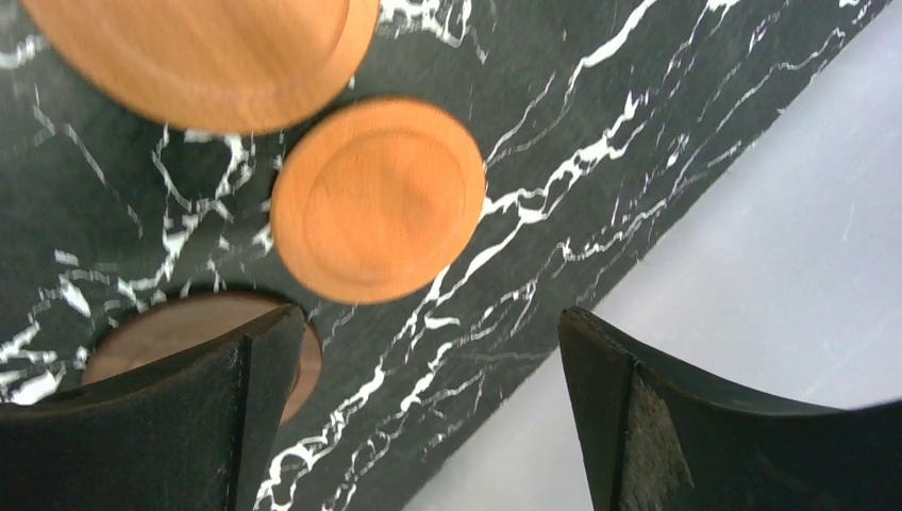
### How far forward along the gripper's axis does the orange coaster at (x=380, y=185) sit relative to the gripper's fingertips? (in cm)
Roughly 5.5 cm.

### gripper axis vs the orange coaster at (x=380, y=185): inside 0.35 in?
no

